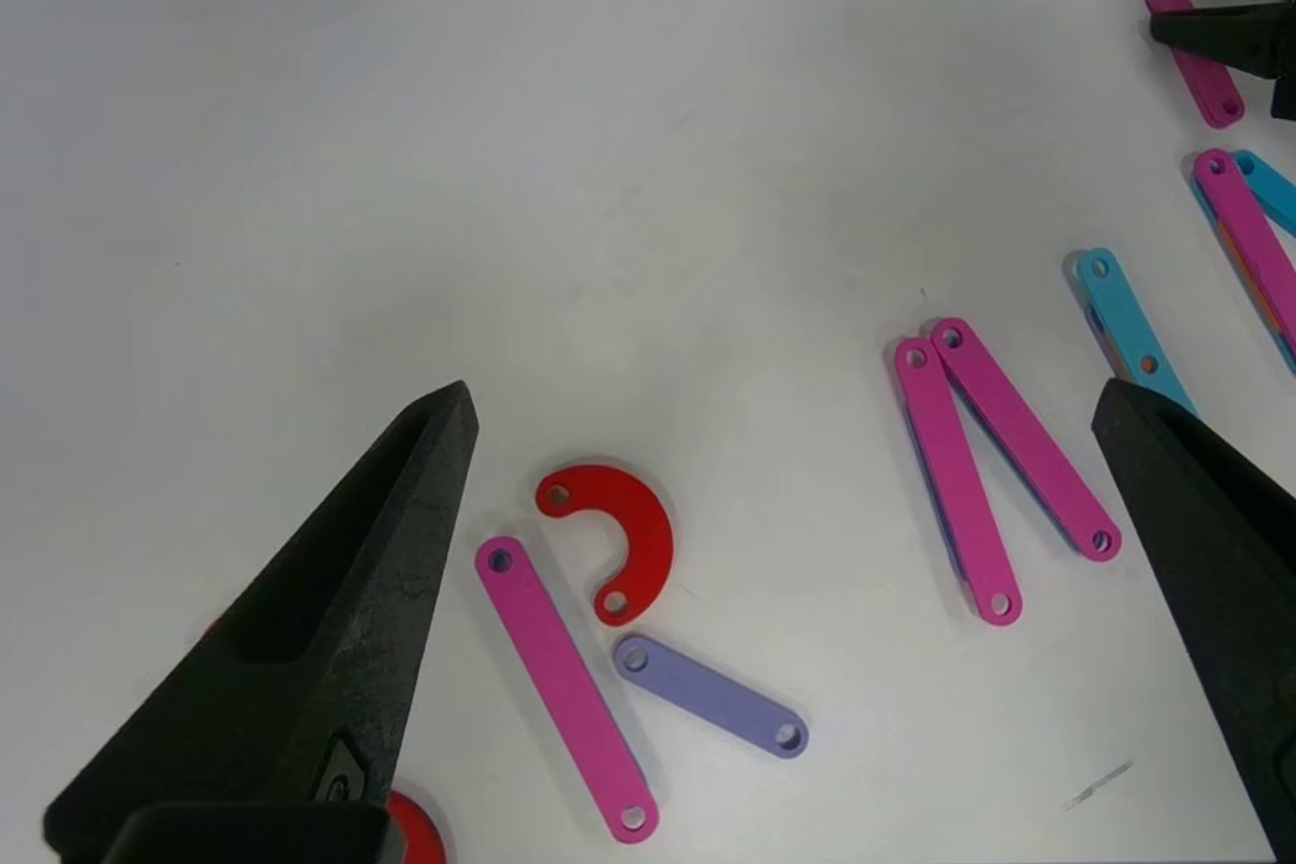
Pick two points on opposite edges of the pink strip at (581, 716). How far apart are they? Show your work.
Actual size ≈ 13.2 cm
Edge pixels: (490, 539), (644, 838)
Size in pixels = √((644 - 490)² + (838 - 539)²) = 336 px
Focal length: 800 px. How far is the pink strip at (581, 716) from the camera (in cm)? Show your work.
Distance = focal length × actual size / size in pixels = 800 × 13.2 / 336 = 31.4 cm
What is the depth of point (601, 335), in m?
0.343
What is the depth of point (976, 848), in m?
0.339
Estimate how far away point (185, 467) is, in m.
0.313
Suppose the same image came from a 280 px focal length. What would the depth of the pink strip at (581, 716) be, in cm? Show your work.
Distance = focal length × actual size / size in pixels = 280 × 13.2 / 336 = 11.0 cm
